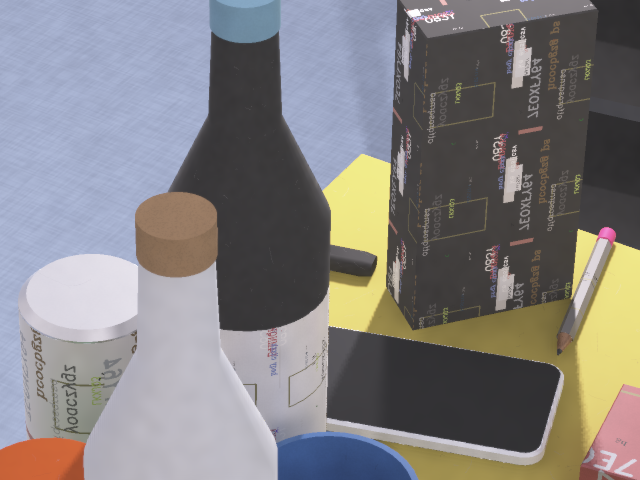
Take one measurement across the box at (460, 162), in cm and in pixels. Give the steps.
Real size ~ 10.0 cm
Opposite edges: (391, 160), (583, 168)
Size in pixels = sqrt((583 - 391)**2 + (168 - 160)**2) = 192 px
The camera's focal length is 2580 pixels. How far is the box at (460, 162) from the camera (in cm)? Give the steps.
Distance = focal length * real size / size in pixels = 2580 * 10.0 / 192 = 134.4 cm
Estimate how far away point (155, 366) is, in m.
0.965
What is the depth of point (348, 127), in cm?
283.2
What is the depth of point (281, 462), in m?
1.149
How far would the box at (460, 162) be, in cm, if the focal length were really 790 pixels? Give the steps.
Distance = focal length * real size / size in pixels = 790 * 10.0 / 192 = 41.1 cm
